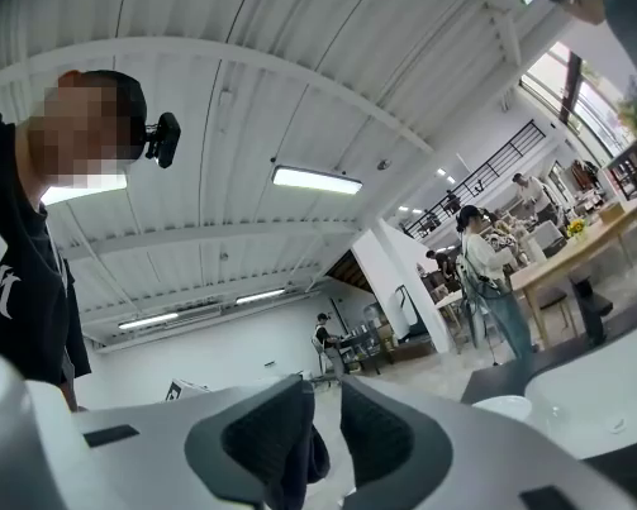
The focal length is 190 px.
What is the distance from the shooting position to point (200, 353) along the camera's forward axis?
3.852 meters

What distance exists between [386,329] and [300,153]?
3796 mm

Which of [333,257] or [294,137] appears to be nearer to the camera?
[294,137]

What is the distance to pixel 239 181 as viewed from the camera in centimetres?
214.6

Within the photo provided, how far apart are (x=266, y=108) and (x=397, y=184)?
8.575 ft

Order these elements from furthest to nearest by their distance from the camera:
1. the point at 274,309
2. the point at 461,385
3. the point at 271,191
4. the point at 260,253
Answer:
1. the point at 274,309
2. the point at 260,253
3. the point at 271,191
4. the point at 461,385

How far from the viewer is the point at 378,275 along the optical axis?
441.5 cm

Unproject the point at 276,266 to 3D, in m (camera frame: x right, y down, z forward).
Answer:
(-0.972, 0.256, 4.383)

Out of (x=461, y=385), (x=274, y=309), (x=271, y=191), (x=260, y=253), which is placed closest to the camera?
(x=461, y=385)

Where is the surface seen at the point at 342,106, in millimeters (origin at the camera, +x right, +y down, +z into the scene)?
(259, -1632, 1864)

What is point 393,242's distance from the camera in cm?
358.4

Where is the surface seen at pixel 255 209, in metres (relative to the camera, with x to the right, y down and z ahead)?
(-0.892, -0.660, 2.647)

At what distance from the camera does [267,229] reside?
9.699 ft

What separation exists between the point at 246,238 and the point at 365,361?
377.4cm

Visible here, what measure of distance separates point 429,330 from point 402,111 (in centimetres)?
345.0

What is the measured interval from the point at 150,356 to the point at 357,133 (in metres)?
6.174

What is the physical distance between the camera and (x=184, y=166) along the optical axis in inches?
64.77

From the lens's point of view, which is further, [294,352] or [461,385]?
[294,352]

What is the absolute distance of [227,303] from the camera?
4.299 meters

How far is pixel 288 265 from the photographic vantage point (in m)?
4.607

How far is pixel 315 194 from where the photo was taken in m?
2.971

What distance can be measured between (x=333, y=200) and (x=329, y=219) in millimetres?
524

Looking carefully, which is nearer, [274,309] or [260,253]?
[260,253]
